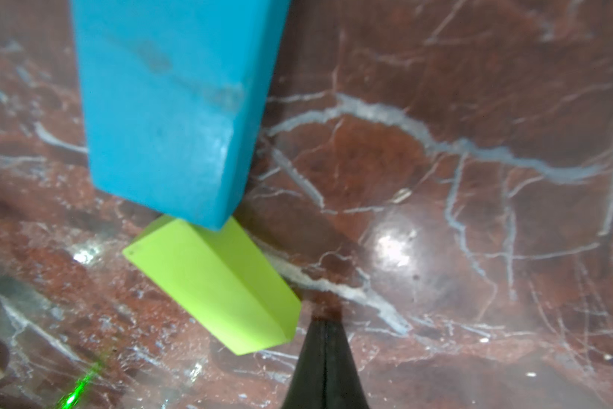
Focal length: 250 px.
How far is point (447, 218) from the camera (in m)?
0.069
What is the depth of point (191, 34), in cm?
3.9
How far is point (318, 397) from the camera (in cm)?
6.2
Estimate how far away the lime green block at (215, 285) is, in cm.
7.3
